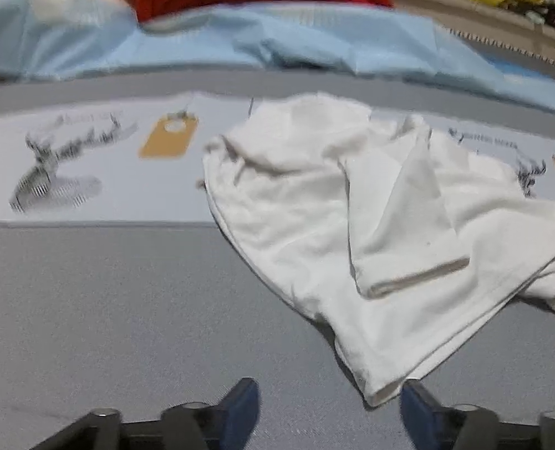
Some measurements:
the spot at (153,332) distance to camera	11.9 inches
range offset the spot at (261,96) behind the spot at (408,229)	12.5 inches
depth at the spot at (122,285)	13.3 inches
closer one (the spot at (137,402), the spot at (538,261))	the spot at (137,402)
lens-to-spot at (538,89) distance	33.4 inches
